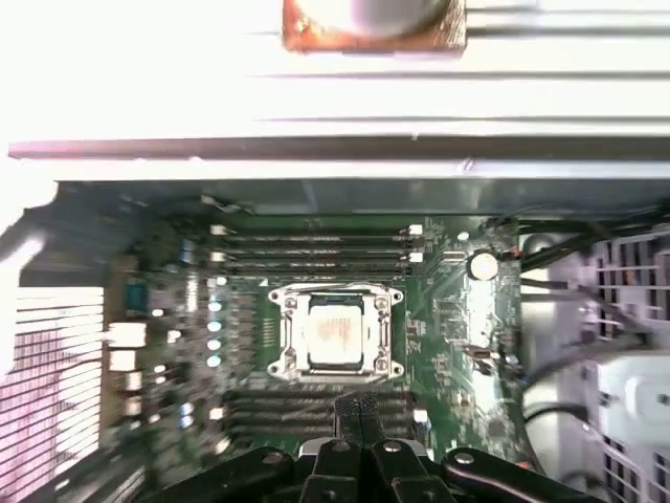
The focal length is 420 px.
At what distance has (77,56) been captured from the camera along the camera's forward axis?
358 mm

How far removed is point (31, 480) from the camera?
22.4 centimetres

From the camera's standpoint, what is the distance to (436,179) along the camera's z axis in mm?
181

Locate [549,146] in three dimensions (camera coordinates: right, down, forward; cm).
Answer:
(9.2, -4.6, 17.5)

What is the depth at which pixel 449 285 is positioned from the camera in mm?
321

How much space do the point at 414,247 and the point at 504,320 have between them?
9.2 cm

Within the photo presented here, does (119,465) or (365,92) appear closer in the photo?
(119,465)

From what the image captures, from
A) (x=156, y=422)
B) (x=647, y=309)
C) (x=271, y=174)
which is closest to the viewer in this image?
(x=271, y=174)

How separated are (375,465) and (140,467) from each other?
268mm

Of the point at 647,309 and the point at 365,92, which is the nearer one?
the point at 647,309

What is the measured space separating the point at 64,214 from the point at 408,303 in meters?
0.232

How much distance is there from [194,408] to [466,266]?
0.769ft

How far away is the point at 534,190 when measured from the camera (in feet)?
0.785

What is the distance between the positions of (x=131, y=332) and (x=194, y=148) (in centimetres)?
17.5

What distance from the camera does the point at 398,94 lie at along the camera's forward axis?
35.9cm

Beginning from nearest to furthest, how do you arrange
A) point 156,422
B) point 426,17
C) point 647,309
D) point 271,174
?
point 271,174 → point 647,309 → point 156,422 → point 426,17

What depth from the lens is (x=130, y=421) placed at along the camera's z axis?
1.009 ft

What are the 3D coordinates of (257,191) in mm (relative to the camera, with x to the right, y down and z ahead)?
(-50, -42, 273)

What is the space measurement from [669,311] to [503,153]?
0.174m

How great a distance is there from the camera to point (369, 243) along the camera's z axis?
322 millimetres

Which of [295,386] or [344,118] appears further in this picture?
[344,118]

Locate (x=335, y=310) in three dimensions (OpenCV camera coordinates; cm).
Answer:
(0.2, 4.1, 31.3)

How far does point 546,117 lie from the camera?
0.355 m
